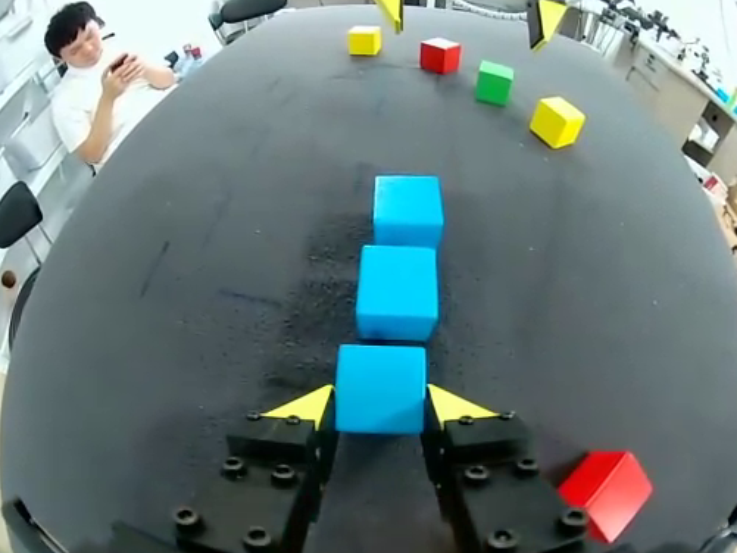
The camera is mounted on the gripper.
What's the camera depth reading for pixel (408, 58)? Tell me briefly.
I'd estimate 28.2 cm.
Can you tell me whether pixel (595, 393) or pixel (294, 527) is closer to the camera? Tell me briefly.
I'd say pixel (294, 527).
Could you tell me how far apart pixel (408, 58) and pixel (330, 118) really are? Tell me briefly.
My estimate is 15.3 cm.
